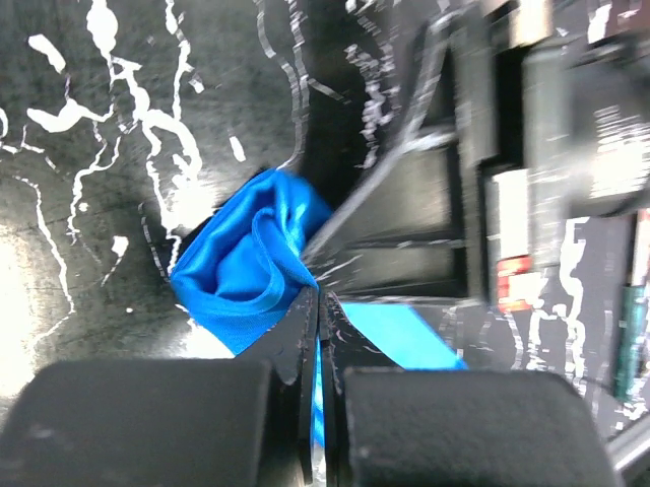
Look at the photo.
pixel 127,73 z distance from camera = 5.6 inches
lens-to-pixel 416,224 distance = 5.9 inches
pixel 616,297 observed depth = 13.5 inches
